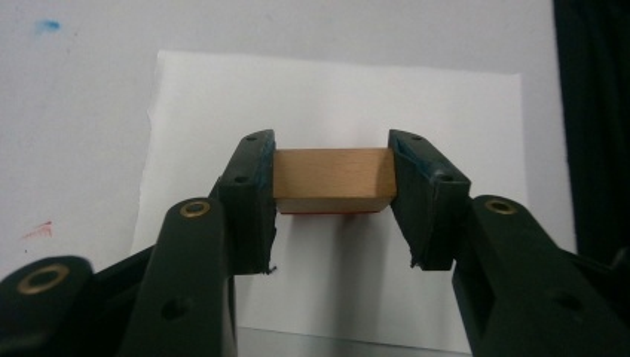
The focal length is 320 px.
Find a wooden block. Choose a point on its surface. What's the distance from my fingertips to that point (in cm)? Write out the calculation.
Where the fingertips would meet: at (329, 164), depth ≈ 10.8 cm
Wooden block: at (329, 180), depth ≈ 9.4 cm
Forward = object depth - fingertip depth = 9.4 - 10.8 = -1.4 cm
Right of the fingertips ≈ -0.1 cm
Down from the fingertips ≈ 0.5 cm
Total distance = sqrt(forward^2 + right^2 + down^2) = sqrt((-1.4)^2 + (-0.1)^2 + 0.5^2) = 1.5 cm
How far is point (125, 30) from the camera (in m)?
0.146
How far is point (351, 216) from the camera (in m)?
0.120
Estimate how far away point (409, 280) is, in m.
0.113
